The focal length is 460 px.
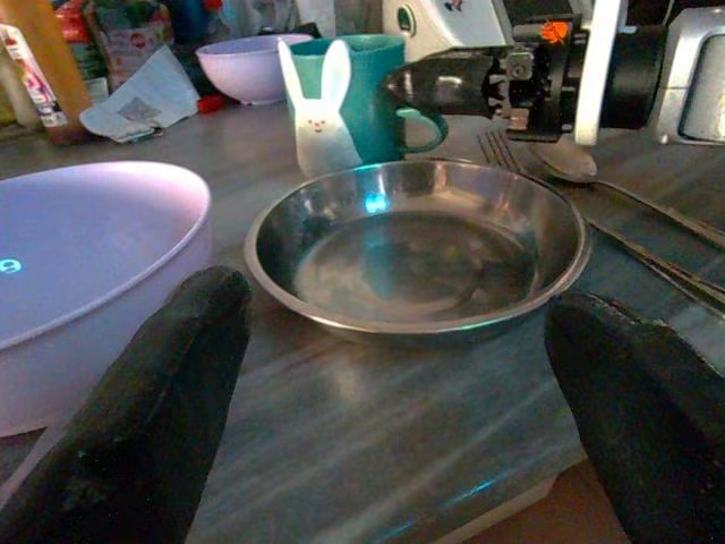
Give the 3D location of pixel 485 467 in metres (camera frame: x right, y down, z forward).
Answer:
(0.040, 0.064, 0.151)

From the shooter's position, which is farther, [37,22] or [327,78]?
[37,22]

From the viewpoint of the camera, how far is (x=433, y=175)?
10.85 inches

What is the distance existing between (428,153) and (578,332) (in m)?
0.30

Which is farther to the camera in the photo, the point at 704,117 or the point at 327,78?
the point at 327,78

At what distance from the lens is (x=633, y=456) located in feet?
0.23

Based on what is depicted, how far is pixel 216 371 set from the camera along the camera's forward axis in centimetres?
8.1

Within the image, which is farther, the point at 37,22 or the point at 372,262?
the point at 37,22

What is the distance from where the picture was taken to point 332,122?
27.8 cm

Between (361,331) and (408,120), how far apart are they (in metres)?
0.17

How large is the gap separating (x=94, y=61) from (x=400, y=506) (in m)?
0.56

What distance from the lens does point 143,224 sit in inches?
8.71

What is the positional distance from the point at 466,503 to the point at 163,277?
12.0cm

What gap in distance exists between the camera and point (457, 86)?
9.38 inches

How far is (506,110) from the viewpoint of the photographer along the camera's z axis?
23.4 centimetres

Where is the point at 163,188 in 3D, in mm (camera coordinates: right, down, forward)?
(-95, -40, 217)

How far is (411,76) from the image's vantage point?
0.25 m

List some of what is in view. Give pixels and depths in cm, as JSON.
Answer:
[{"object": "steel bowl", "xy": [420, 256], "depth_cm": 24.4}]
